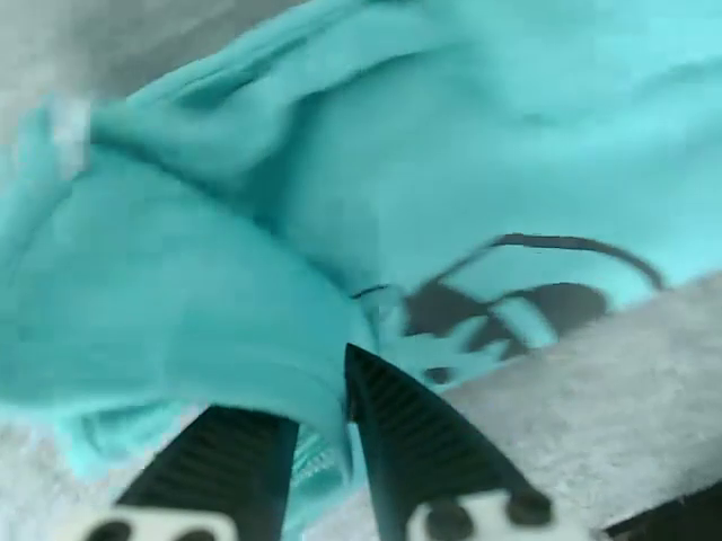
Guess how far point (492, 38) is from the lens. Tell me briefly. Point (492, 38) sits 0.146 meters from the camera.
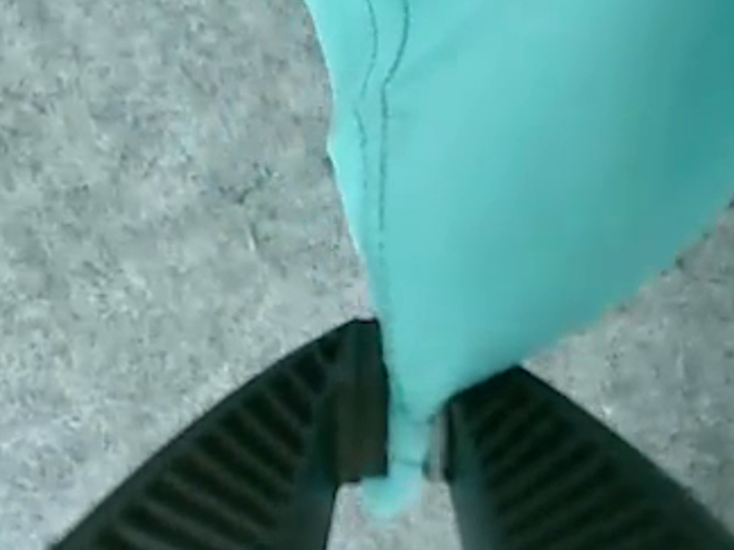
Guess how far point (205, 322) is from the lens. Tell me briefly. Point (205, 322) sits 0.208 meters from the camera.
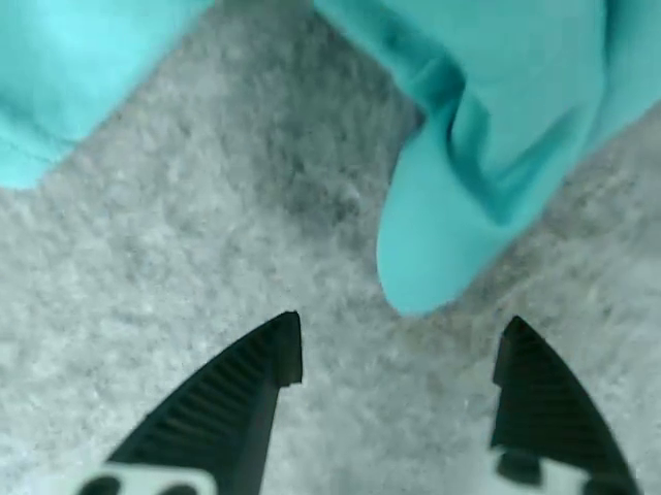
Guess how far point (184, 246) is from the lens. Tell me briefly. Point (184, 246) sits 0.137 meters from the camera.
